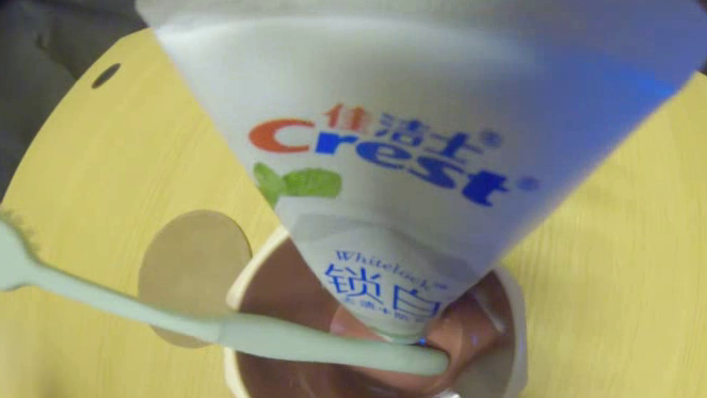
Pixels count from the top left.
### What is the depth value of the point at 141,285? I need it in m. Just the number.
0.212

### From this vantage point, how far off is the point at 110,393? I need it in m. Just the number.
0.177

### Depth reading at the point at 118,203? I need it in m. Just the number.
0.256

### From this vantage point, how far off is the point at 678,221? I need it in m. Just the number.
0.163

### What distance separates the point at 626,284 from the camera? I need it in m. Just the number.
0.153

